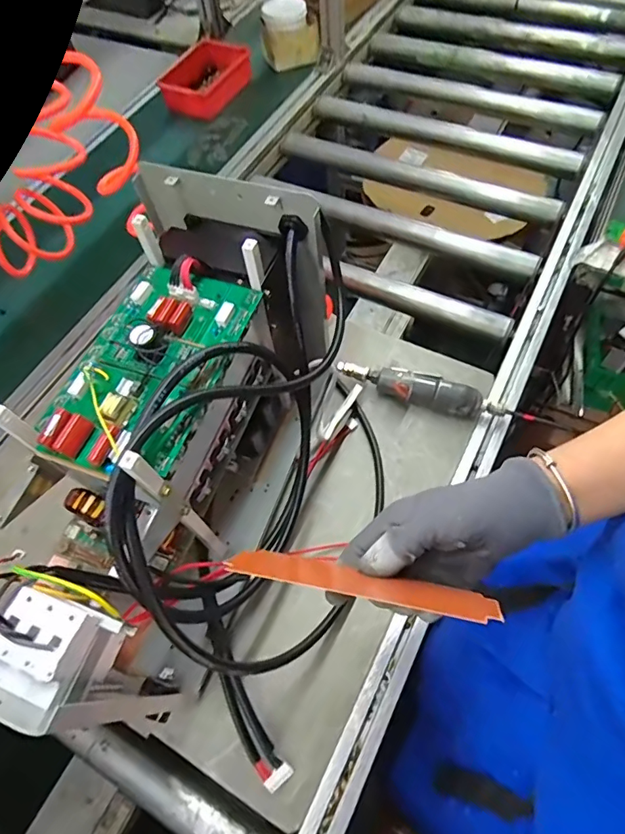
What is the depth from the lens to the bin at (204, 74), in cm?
108.0
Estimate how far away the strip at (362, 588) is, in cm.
32.4
